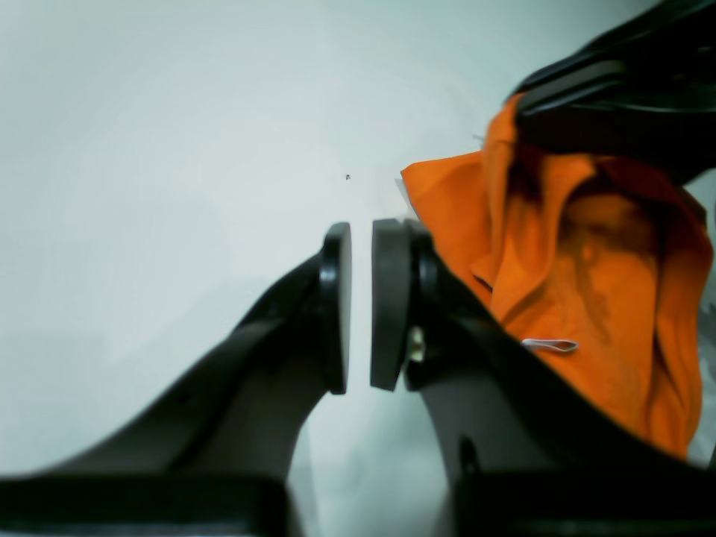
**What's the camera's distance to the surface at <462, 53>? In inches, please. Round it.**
Around 14 in

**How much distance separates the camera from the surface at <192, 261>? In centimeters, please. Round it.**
Around 20 cm

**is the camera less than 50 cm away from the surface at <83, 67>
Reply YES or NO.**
YES

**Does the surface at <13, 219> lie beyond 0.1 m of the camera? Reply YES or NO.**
YES

